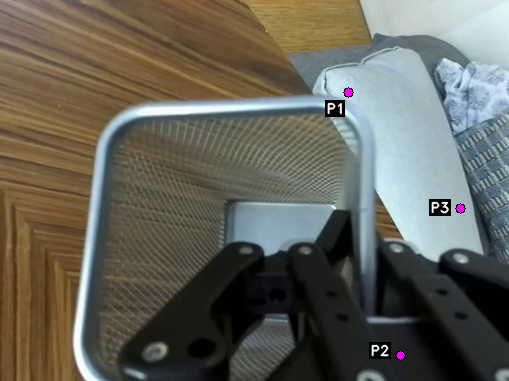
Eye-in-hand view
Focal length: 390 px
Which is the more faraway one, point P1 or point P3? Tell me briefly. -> Point P3, it's more distant.
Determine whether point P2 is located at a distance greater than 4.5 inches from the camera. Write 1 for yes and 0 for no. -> 0
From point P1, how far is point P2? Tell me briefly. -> It comes to 23.5 inches.
